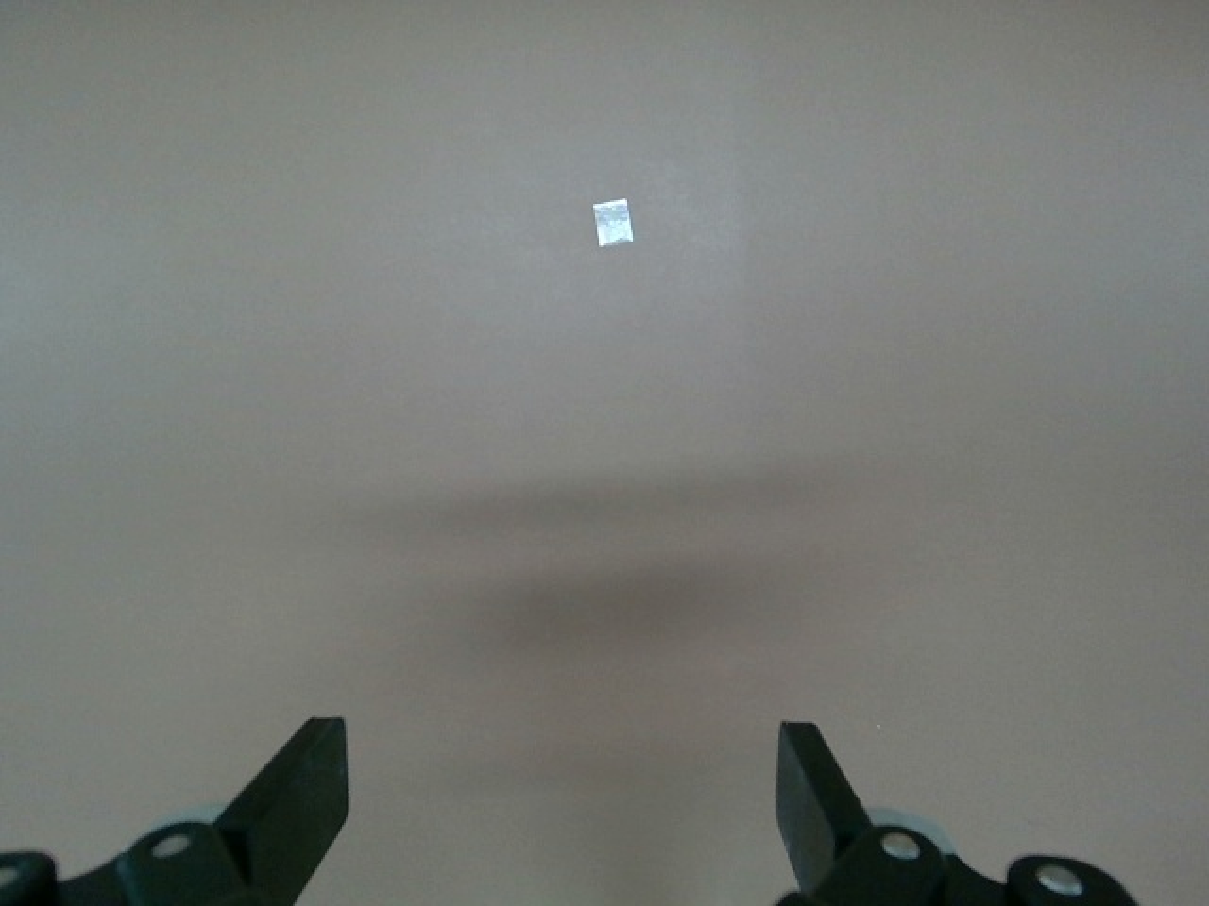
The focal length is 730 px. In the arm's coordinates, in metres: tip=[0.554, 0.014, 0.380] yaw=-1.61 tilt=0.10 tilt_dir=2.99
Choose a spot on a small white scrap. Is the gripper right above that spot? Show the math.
Small white scrap: pixel (614, 231)
Going straight down, the gripper lands at: (602, 447)
Gap right in the image ≈ 0.013 m
Gap up in the image ≈ 0.154 m
Image right, in the arm's axes = (cos(yaw), sin(yaw)) = (cos(-1.61), sin(-1.61)) = (-0.039, -0.999)
Image up, in the arm's axes = (-sin(yaw), cos(yaw)) = (0.999, -0.039)
Move = gap right × image right + gap up × image up = 0.013 × (-0.039, -0.999) + 0.154 × (0.999, -0.039) = (0.153, -0.019) m
Goal = tip + move = (0.554, 0.014) + (0.153, -0.019) = (0.707, -0.005) m
Distance to move = √(0.153² + (-0.019)²) = 0.154 m
Lined up (within 0.02 m)? 0.154 ≥ 0.02, so no
